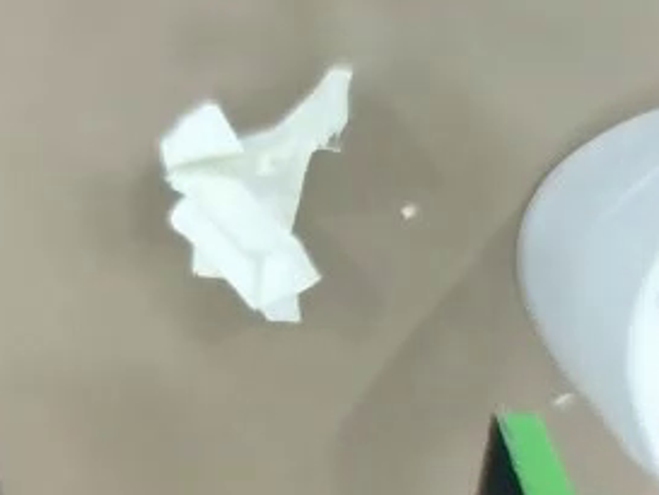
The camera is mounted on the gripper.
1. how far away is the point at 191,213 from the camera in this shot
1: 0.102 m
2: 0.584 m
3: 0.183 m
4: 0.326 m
4
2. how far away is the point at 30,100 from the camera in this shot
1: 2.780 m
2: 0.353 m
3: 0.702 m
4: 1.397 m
2
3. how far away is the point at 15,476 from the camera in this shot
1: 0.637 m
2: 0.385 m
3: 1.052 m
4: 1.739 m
2
